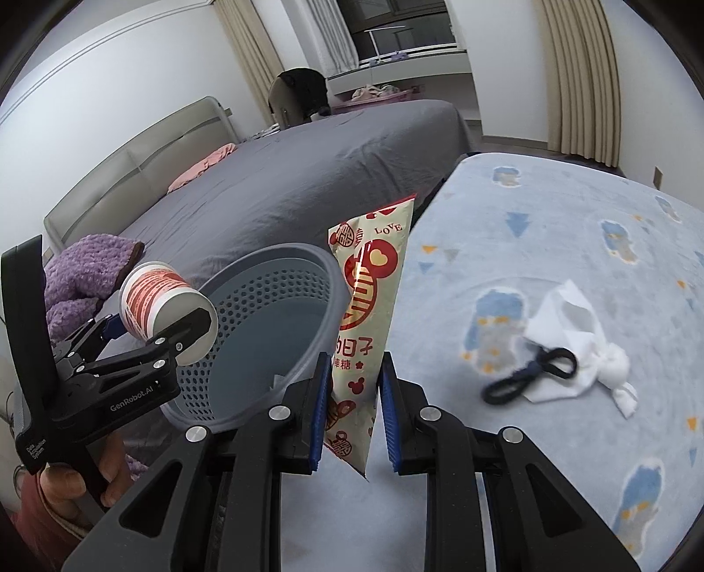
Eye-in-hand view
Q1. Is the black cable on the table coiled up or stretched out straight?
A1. The black cable is coiled up in a bundle.

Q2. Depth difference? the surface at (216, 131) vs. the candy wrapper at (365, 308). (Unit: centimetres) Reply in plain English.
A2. Just about 176.8 cm.

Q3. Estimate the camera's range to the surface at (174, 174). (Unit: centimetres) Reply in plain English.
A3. It's roughly 172.8 cm from the lens.

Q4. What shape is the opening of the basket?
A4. Round

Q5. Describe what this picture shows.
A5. In a bedroom, a black gripper holds a patterned wrapper above a table with a printed cloth, while a second gripper holds a paper cup near a grey basket, with a bed behind them.

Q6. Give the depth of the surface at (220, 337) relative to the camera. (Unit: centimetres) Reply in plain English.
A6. 39.7 cm from the camera.

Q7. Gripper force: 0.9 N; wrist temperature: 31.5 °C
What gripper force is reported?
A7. The reported gripper force is 0.9 N.

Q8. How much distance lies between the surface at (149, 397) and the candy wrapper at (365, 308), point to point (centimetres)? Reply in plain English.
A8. Roughly 11.5 cm in a straight line.

